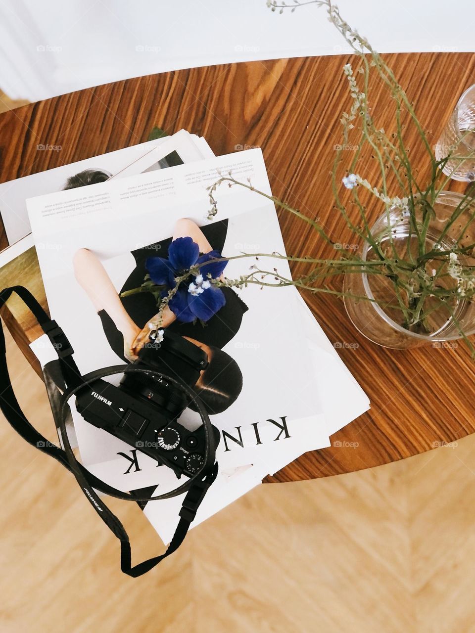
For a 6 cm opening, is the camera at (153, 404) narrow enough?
No.
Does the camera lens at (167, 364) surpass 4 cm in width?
Yes.
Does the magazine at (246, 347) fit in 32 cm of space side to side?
Yes.
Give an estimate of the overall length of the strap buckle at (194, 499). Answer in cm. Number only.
4.2
